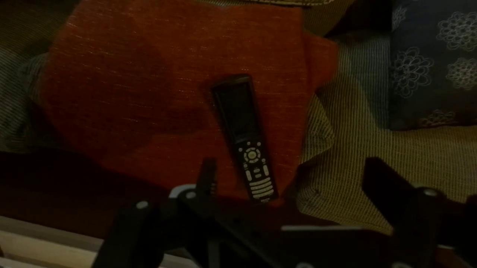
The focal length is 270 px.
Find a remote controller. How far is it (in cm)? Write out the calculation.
Location: (244, 134)
Opposite edges: (229, 143), (263, 135)
Span in pixels = √((263 − 229)² + (143 − 135)²) = 35 px
Real span ≈ 5.3 cm
Distance from the camera = focal length × real span / span in pixels = 270 × 5.3 / 35 = 40.9 cm
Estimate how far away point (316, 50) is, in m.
0.509
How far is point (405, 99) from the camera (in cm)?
49.0
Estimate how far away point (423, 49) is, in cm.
49.1
